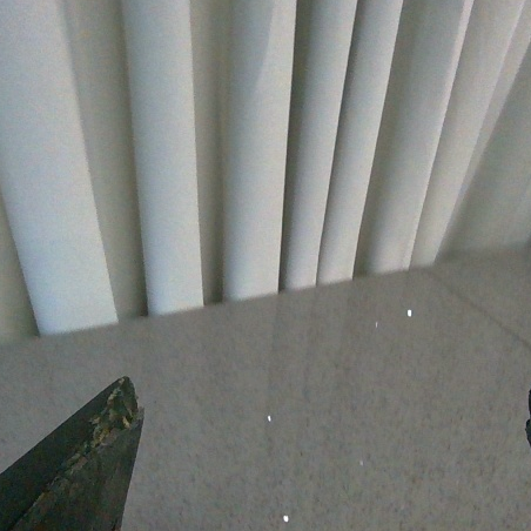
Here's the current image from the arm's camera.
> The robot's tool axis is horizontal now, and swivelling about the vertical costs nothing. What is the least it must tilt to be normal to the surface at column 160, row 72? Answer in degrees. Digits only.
4
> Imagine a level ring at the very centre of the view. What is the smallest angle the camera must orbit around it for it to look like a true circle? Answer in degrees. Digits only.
62
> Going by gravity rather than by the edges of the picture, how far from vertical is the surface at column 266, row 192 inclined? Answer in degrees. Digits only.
4
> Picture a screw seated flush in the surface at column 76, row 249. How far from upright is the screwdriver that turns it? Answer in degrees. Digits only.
85
